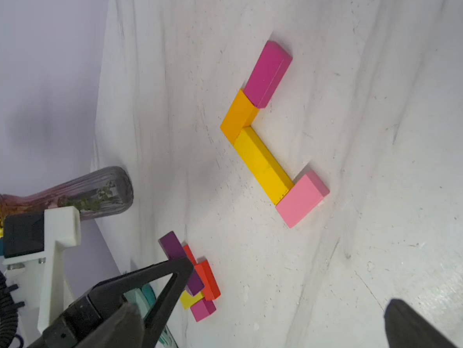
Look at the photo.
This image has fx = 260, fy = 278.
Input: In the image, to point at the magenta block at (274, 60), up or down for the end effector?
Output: Up
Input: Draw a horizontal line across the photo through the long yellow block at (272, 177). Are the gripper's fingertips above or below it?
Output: Below
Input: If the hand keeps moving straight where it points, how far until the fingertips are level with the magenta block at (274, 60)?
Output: 218 mm
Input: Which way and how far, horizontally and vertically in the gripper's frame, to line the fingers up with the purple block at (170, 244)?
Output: 89 mm to the left, 89 mm down
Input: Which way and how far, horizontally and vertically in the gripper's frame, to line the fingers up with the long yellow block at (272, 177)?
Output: 11 mm to the right, 56 mm down
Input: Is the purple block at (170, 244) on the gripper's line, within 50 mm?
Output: No
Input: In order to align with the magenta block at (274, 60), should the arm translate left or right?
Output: Right
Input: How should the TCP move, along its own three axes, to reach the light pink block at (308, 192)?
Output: 47 mm to the right, 56 mm down, 168 mm forward
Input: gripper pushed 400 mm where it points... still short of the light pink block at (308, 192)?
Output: No
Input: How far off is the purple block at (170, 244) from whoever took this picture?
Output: 254 mm
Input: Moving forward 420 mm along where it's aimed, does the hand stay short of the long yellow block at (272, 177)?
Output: No
